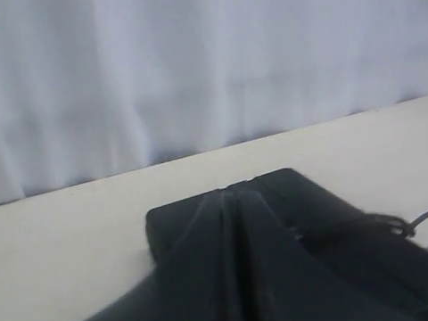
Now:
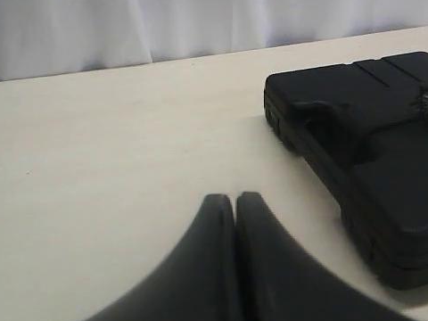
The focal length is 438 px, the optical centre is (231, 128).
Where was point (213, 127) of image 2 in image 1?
[92, 273]
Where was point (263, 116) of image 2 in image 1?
[147, 249]
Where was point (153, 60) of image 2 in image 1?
[26, 194]
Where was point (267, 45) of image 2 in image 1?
[150, 162]
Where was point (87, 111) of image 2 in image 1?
out of view
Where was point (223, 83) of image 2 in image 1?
[103, 215]
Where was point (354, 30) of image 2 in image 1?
[230, 139]
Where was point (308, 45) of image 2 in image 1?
[189, 159]
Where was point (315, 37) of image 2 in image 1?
[195, 149]
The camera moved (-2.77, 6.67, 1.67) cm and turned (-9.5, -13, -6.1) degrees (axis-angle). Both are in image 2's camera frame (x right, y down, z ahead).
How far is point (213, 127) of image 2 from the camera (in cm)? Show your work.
In image 1: (92, 273)
Lens distortion: small
Corrected for the turn = (92, 273) rotated by (9.5, 13, 6.1) degrees = (189, 182)
Disparity in y = 182 - 127 = 55 px
Pixels from centre = 182 - 128 = 54 px
Depth = (focal length * move down - pixels from centre * move ahead) / disparity = (438 * 6.67 - 54 * 1.67) / 55 = (2921.46 - 90.18) / 55 = 2831.28 / 55 = 51.5 cm
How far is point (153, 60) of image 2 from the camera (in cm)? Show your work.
In image 1: (26, 194)
Lens distortion: small
Corrected for the turn = (26, 194) rotated by (9.5, 13, 6.1) degrees = (137, 103)
Disparity in y = 103 - 60 = 43 px
Pixels from centre = 103 - 128 = -25 px
Depth = (focal length * move down - pixels from centre * move ahead) / disparity = (438 * 6.67 - (-25) * 1.67) / 43 = (2921.46 - (-41.75)) / 43 = 2963.21 / 43 = 68.9 cm
